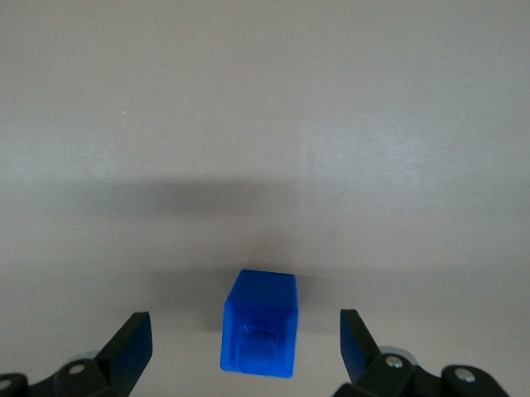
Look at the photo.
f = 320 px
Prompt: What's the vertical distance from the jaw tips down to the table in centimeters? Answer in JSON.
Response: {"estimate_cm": 10.9}

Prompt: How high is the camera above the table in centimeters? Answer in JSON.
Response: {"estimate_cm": 25.9}

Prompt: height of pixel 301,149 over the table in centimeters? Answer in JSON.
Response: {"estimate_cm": 0.0}

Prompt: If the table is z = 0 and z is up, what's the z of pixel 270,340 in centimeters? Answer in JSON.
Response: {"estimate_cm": 7.3}

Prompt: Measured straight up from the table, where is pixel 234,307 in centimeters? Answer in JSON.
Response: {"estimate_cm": 7.1}

